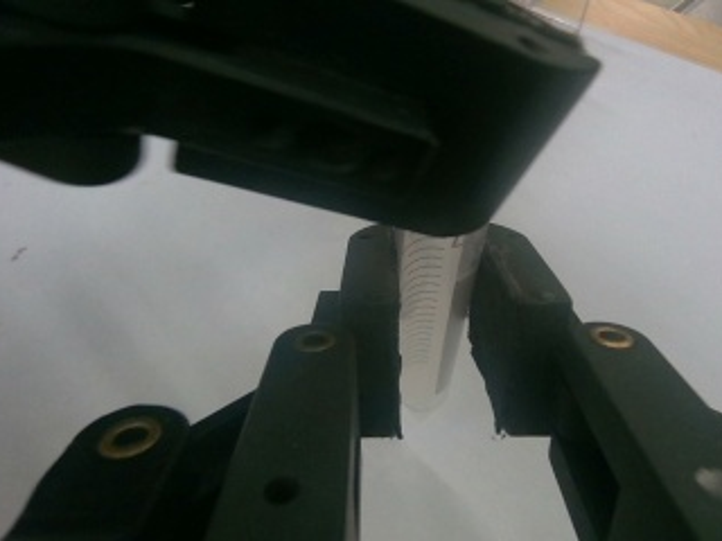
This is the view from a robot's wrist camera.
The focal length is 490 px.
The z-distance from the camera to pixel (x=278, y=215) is 25.2 centimetres.
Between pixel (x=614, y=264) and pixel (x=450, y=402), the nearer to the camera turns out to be pixel (x=450, y=402).
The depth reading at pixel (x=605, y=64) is 30.6 centimetres.
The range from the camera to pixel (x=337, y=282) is 22.4 centimetres.
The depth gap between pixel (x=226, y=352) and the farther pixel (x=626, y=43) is 11.0 centimetres.
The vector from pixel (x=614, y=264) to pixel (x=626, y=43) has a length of 19.3 centimetres.
